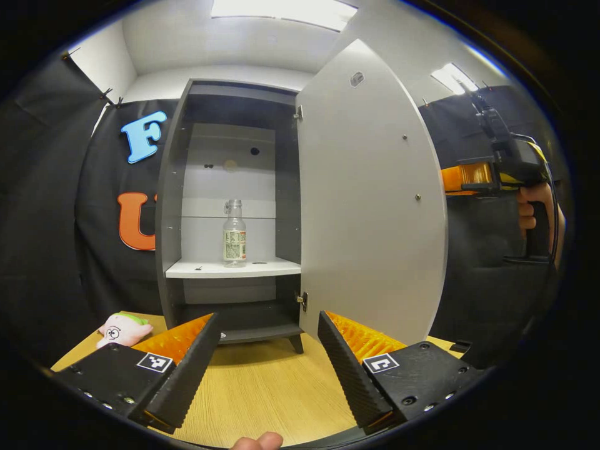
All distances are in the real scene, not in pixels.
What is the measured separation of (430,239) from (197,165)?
0.711 m

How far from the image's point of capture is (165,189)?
1.175 ft

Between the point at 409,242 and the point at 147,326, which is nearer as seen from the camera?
the point at 409,242

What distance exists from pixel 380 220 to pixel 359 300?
157 mm

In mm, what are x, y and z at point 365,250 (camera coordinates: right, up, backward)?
(109, -48, -315)

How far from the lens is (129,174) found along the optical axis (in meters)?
0.613

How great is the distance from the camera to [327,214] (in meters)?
0.410

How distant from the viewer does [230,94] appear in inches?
17.00

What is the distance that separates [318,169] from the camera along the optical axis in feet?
1.434

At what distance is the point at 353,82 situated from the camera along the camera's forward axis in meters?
0.305

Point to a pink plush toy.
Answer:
(119, 329)

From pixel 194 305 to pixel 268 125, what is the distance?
786 millimetres

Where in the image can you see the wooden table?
[265, 394]

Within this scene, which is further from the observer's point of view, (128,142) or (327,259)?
(128,142)

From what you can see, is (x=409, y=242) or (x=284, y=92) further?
(x=284, y=92)

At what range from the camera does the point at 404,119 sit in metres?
0.231

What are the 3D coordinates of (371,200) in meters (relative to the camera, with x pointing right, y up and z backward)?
(0.116, 0.044, -0.307)

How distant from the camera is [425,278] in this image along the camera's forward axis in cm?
21.5

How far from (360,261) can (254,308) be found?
422 mm
